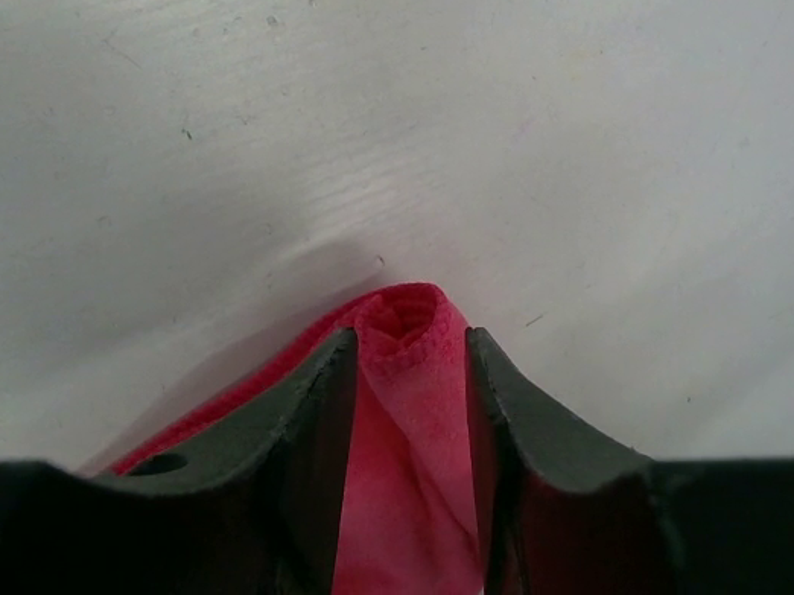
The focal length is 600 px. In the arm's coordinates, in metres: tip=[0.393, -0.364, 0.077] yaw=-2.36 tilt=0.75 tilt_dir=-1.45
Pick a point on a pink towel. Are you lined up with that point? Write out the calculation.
Pink towel: pixel (409, 510)
Spot straight below the gripper: (327, 264)
Gap right in the picture ≈ 0.024 m
Gap up in the picture ≈ -0.101 m
Picture right, in the arm's axes = (cos(yaw), sin(yaw)) = (cos(-2.36), sin(-2.36)) = (-0.710, -0.704)
Picture up, in the arm's axes = (-sin(yaw), cos(yaw)) = (0.704, -0.710)
Move = gap right * picture right + gap up * picture up = 0.024 * (-0.710, -0.704) + (-0.101) * (0.704, -0.710) = (-0.088, 0.055) m
Target = tip + move = (0.393, -0.364) + (-0.088, 0.055) = (0.305, -0.309) m
Distance to move = sqrt((-0.088)^2 + 0.055^2) = 0.104 m
Lined up (within 0.02 m)? 0.104 >= 0.02, so no
